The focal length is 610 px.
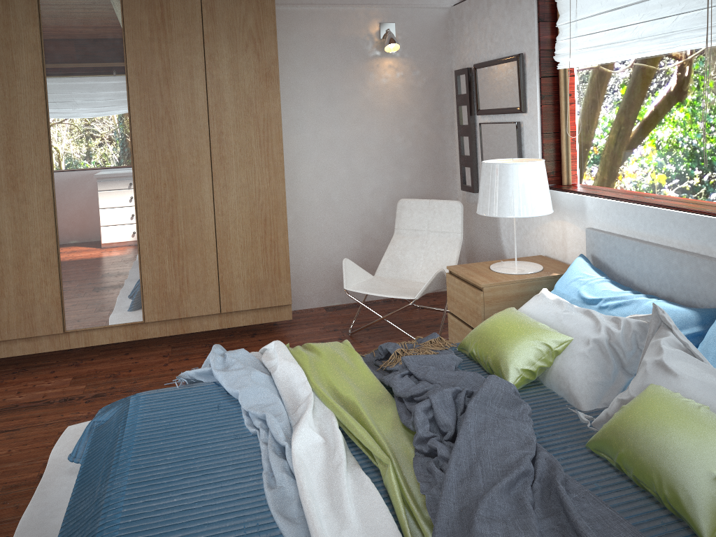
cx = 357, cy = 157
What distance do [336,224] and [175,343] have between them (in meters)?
1.37

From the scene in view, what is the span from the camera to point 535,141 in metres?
3.63

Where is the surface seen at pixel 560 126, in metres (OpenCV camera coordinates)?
(1.20, -0.19, 3.61)

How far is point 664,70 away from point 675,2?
309 millimetres

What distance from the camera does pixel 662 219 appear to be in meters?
2.68

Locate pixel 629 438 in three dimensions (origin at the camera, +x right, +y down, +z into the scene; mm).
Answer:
(762, 786, 1711)

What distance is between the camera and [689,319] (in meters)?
2.31

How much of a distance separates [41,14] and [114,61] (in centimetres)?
45

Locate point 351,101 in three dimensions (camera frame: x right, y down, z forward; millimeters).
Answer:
(-49, -413, 4497)

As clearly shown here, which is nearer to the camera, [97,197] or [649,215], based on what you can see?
[649,215]

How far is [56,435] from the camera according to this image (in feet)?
9.07

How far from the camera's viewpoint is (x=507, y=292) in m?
3.07

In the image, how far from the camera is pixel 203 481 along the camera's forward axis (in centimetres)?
182

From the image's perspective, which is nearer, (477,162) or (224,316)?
(224,316)

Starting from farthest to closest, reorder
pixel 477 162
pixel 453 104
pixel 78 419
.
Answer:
pixel 453 104
pixel 477 162
pixel 78 419

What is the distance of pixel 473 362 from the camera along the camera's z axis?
260cm

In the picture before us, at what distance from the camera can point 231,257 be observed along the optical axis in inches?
147

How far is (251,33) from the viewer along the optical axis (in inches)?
146

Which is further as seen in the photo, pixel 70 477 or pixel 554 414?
pixel 70 477

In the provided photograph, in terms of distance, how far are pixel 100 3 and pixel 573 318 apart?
2.97m

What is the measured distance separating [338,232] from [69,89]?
80.8 inches

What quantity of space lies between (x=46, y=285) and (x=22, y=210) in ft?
1.47

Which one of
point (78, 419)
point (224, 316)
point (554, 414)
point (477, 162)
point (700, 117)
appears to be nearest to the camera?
point (554, 414)
